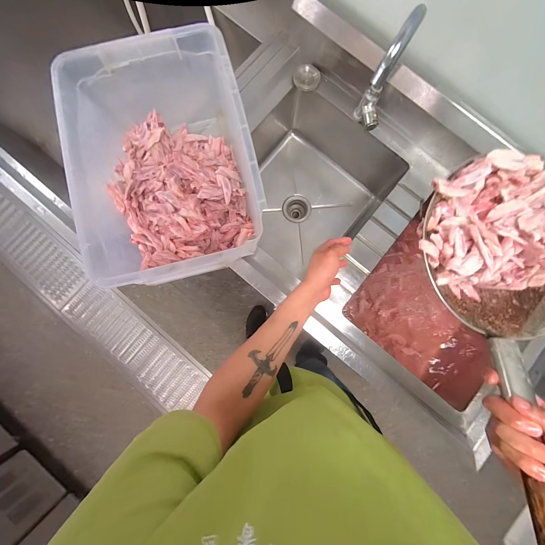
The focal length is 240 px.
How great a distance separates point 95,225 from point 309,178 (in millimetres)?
869

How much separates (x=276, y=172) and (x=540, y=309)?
94.2cm

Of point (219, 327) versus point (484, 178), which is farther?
point (219, 327)

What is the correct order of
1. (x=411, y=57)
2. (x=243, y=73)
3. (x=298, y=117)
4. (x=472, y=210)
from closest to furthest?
(x=472, y=210), (x=411, y=57), (x=243, y=73), (x=298, y=117)

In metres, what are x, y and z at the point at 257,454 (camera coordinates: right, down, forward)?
(-0.015, 0.175, 0.233)

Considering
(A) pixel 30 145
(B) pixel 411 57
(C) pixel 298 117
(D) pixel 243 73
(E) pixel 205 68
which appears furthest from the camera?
(A) pixel 30 145

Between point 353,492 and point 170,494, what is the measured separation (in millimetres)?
165

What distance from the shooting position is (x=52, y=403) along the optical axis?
53.24 inches

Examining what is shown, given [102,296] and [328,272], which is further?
[102,296]

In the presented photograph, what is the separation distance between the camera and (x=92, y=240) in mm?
465

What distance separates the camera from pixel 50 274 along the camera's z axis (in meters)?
1.427

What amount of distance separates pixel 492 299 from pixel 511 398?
18.6cm

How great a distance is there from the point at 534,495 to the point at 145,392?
152.1 centimetres

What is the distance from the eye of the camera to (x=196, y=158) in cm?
58.4

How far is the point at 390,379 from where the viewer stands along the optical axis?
656mm

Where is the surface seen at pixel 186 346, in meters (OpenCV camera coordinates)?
(-0.491, 0.423, 1.378)

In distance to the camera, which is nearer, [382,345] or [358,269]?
[358,269]

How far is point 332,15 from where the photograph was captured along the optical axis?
0.629 metres

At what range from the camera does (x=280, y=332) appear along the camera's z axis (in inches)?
15.45

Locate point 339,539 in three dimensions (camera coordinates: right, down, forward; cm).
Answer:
(5.2, 20.6, 18.6)

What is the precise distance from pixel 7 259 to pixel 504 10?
231.3 centimetres

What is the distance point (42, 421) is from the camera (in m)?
1.316

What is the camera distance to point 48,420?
1.313 metres
